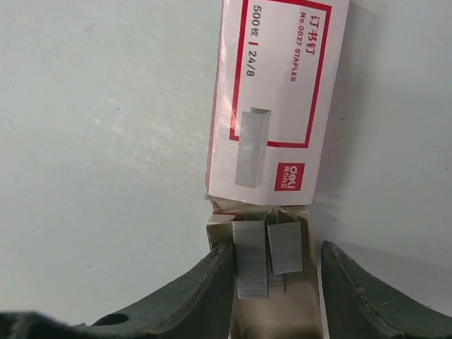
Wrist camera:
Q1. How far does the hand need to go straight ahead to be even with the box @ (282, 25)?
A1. 1.1 inches

